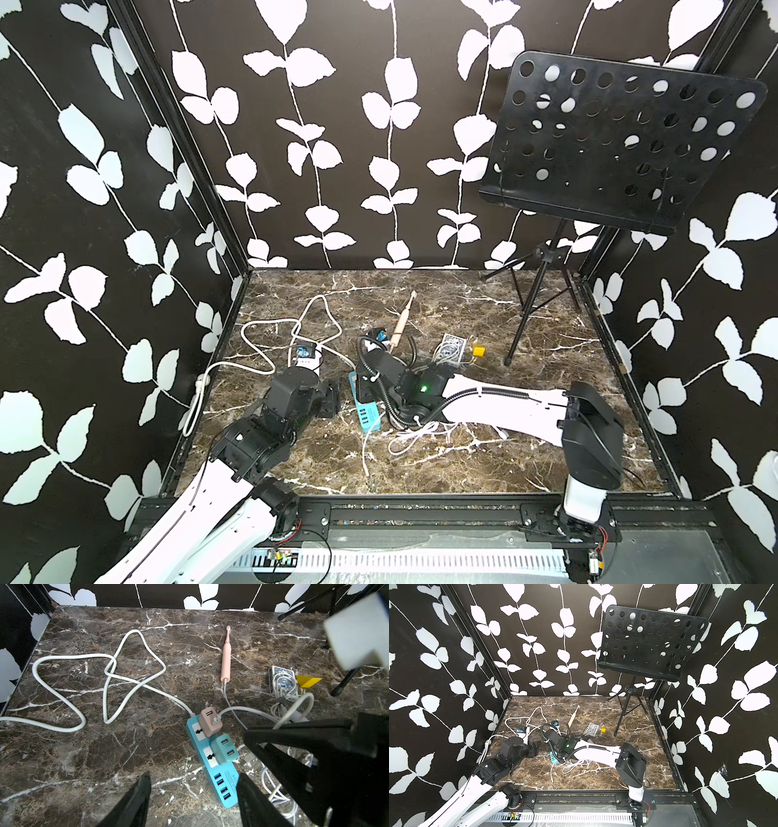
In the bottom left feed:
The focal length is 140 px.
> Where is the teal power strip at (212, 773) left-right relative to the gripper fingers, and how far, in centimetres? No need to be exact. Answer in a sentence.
Measured left/right from the fingertips, the teal power strip at (212, 773) sits 4 cm right.
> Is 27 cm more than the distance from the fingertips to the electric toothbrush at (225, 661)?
No
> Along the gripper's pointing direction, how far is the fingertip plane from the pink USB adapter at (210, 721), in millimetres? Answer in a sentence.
For the fingertips to be even with the pink USB adapter at (210, 721), the arm must advance 134 mm.
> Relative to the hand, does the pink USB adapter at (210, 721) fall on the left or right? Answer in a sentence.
Compared with the jaws, the pink USB adapter at (210, 721) is off to the right.
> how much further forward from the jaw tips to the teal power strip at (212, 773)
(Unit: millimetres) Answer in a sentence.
The approach depth from the fingertips to the teal power strip at (212, 773) is about 99 mm.
